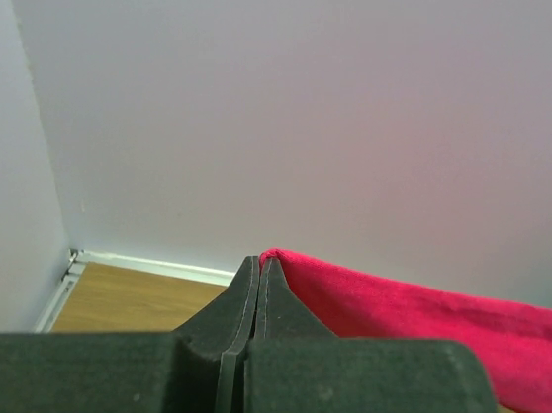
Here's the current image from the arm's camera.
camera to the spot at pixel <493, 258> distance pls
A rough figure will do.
Estimated at 74 cm.
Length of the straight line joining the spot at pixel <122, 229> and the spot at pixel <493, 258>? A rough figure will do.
Approximately 71 cm.
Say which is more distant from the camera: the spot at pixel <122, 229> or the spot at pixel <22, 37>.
That would be the spot at pixel <122, 229>.
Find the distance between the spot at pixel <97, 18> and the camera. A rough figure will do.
49 cm from the camera.
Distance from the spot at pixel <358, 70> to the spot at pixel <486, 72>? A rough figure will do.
roughly 17 cm
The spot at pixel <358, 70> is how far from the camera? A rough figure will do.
Roughly 52 cm from the viewpoint.
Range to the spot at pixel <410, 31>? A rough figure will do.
The camera is 48 cm from the spot at pixel <410, 31>.
